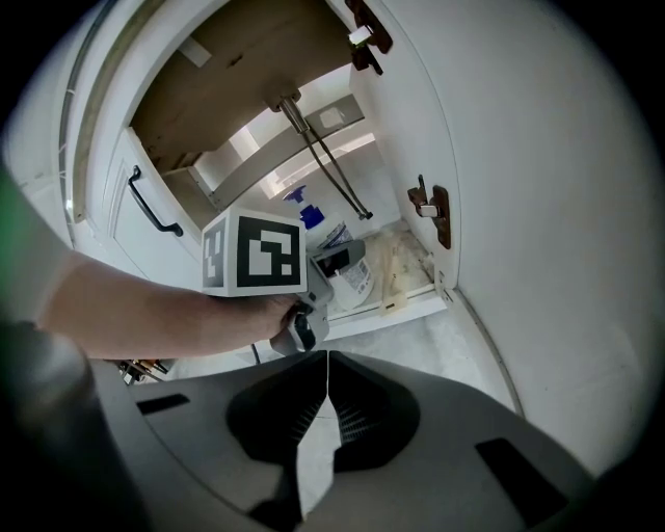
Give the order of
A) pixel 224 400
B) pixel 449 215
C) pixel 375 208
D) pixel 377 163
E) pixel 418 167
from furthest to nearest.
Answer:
1. pixel 375 208
2. pixel 377 163
3. pixel 418 167
4. pixel 449 215
5. pixel 224 400

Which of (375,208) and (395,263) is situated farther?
(375,208)

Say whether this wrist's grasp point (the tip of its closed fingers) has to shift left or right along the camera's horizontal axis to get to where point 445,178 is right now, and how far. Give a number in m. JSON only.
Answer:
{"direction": "right", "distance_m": 0.094}

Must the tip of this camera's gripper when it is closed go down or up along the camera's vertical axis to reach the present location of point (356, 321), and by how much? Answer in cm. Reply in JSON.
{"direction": "down", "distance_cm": 2.8}

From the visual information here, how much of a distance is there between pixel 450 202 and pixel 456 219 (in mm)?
15

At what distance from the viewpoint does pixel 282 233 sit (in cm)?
12.0

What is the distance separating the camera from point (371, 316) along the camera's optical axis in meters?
0.238

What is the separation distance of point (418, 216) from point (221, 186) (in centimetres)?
64.2

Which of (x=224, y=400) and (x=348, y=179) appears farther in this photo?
(x=348, y=179)

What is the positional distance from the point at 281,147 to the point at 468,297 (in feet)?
1.912

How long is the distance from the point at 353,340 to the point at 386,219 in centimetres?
45.5

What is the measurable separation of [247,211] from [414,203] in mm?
171

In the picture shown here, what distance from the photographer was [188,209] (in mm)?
402

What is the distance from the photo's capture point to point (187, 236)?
163 mm

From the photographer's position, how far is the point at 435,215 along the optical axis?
0.428 feet

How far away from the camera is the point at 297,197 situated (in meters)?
0.173

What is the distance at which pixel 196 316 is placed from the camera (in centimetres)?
9.8

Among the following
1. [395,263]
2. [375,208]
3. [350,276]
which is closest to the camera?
[350,276]

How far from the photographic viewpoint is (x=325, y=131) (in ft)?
1.247

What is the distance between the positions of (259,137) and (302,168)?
0.609 ft

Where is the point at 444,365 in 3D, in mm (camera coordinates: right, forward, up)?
(256, 277, -210)

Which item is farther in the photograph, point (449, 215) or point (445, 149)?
point (449, 215)

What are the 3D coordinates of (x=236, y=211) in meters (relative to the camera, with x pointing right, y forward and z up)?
(-0.066, 0.097, 0.043)

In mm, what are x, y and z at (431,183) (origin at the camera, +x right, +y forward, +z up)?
(91, 116, 79)

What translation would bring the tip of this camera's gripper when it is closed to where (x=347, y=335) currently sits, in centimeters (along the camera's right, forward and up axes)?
(3.8, 16.9, -6.3)

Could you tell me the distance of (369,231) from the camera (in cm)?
61.7

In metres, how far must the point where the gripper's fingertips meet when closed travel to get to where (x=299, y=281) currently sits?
0.053
